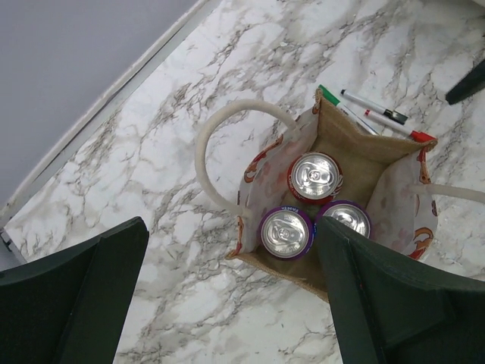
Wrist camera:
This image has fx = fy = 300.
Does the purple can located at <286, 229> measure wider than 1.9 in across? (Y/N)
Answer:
Y
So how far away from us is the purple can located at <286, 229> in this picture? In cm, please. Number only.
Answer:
33.9
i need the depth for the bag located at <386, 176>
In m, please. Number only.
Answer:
0.388
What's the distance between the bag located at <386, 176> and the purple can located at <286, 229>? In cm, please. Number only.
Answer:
16.0
